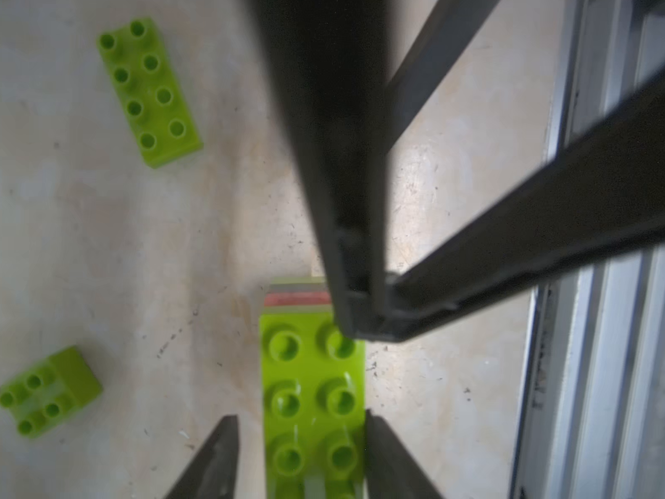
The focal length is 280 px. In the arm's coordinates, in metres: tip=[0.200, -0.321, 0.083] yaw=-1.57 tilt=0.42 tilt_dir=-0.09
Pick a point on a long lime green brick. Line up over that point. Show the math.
Long lime green brick: at (131, 48)
Spot straight below the gripper: (295, 421)
Error right in the picture: about -0.077 m
Error up in the picture: about 0.146 m
Picture right, in the arm's axes = (cos(yaw), sin(yaw)) = (cos(-1.57), sin(-1.57)) = (0.001, -1.000)
Picture up, in the arm's axes = (-sin(yaw), cos(yaw)) = (1.000, 0.001)
Move = error right * picture right + error up * picture up = -0.077 * (0.001, -1.000) + 0.146 * (1.000, 0.001) = (0.146, 0.077) m
Target = tip + move = (0.200, -0.321) + (0.146, 0.077) = (0.346, -0.244) m
Distance to move = sqrt(0.146^2 + 0.077^2) = 0.165 m
Lined up before moving (within 0.02 m)? 0.165 >= 0.02, so no
